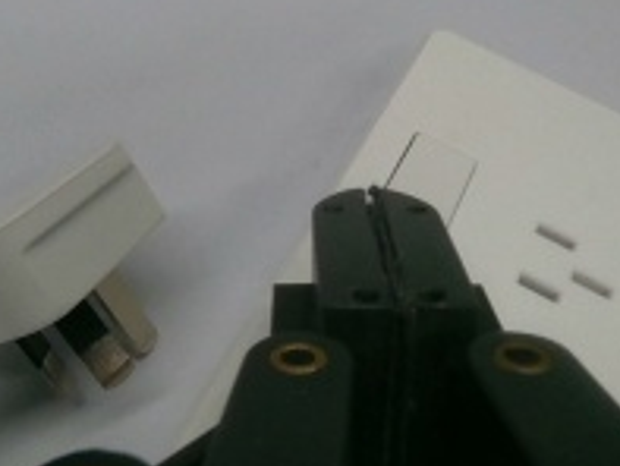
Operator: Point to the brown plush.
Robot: This image doesn't seem to have a brown plush in it.
Operator: Which one is closer to the lens, the spot at pixel column 514, row 401 or the spot at pixel column 165, row 316, in this image?
Robot: The spot at pixel column 514, row 401
Operator: Tell me if the spot at pixel column 231, row 168 is beyond 30 centimetres from the camera.
Robot: No
Operator: Determine the distance from the white three-pin plug near column 42, row 259 to the spot at pixel column 99, row 99.
Robot: 7.2 centimetres
